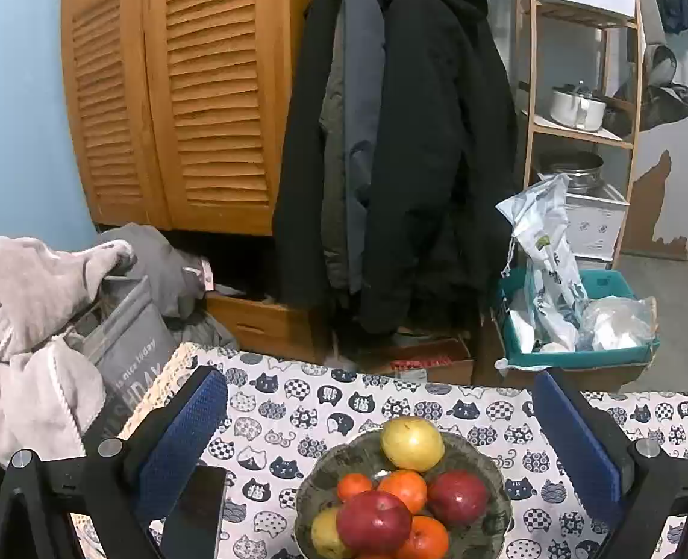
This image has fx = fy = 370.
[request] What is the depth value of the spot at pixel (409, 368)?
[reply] It's about 88.2 cm away.
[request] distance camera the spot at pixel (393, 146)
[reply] The depth is 59.0 cm.
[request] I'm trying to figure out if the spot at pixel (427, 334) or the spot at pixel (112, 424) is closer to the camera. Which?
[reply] Looks like the spot at pixel (112, 424).
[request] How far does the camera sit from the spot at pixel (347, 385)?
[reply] I'd estimate 55.3 cm.
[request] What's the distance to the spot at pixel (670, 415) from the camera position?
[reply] Looks like 39.6 cm.
